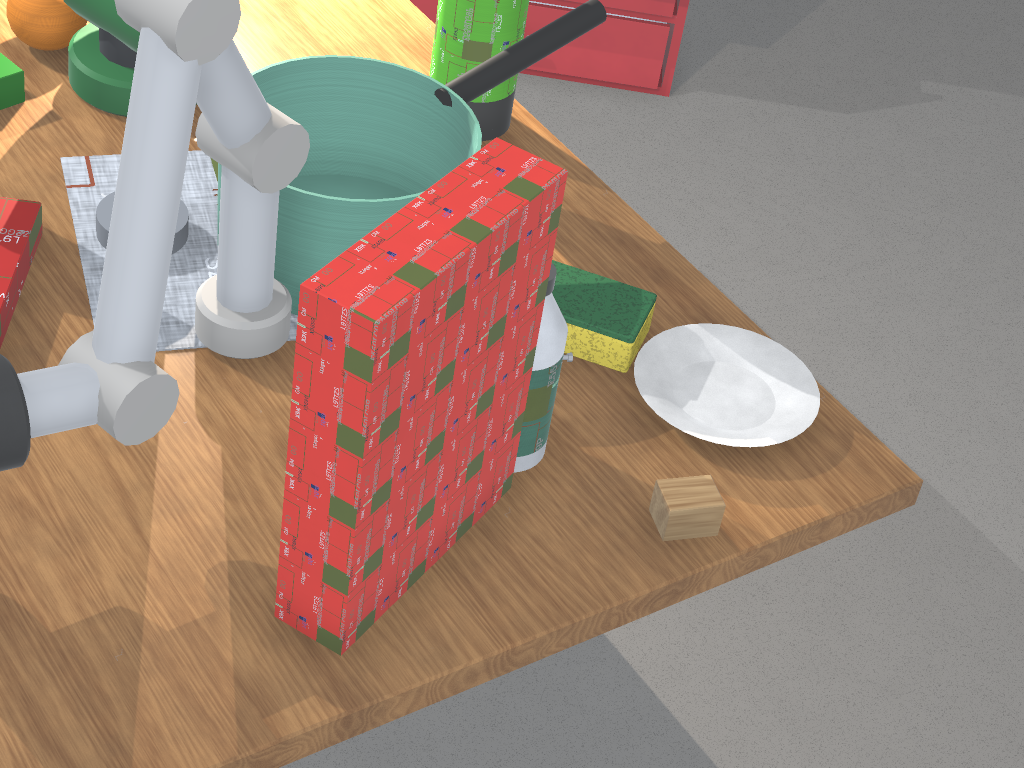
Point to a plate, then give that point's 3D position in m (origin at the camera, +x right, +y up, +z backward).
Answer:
(727, 385), at (0.164, -0.001, -1.488)

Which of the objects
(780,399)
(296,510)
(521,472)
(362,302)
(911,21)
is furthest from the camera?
(911,21)

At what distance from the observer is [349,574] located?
1189mm

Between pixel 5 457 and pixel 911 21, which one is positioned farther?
pixel 911 21

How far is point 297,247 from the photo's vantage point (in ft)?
4.744

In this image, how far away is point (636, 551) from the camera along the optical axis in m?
1.344

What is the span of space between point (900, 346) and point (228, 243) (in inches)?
74.69

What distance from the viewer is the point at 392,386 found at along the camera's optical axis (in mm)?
1118

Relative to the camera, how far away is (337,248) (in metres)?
1.441

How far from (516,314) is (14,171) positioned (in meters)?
0.549

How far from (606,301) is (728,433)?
145 millimetres

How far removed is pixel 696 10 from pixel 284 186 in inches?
102.73

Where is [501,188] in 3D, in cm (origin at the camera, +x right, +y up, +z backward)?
(-0.6, 11.7, -117.7)

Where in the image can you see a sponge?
(602, 316)

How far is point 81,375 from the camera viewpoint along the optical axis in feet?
4.032

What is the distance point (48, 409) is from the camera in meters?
1.214

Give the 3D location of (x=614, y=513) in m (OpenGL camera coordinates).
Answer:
(0.072, -0.091, -1.370)

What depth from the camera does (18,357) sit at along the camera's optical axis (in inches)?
55.60

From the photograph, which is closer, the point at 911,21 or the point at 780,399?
the point at 780,399
